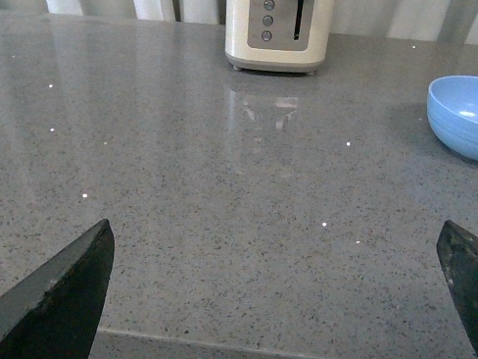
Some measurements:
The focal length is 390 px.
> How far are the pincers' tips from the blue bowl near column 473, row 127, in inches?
13.2
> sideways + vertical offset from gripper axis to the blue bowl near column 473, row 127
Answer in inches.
right by 8.3, then down by 3.5
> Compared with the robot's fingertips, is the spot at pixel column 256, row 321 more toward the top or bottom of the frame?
bottom
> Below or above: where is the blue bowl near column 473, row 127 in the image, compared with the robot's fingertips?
above
